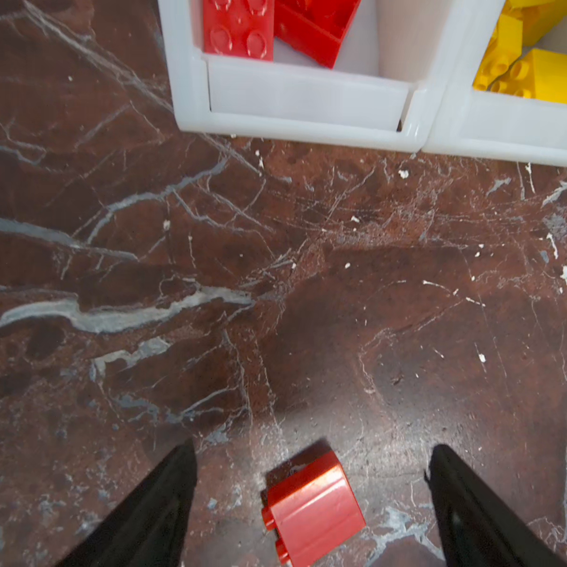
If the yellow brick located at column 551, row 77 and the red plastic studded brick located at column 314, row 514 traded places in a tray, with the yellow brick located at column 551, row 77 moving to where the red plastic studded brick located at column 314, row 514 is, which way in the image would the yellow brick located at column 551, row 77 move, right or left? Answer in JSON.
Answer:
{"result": "left"}
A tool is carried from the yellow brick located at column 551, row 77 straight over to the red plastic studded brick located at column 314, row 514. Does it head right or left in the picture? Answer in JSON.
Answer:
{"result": "left"}
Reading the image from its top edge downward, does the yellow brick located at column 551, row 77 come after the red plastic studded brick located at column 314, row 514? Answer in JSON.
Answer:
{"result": "no"}
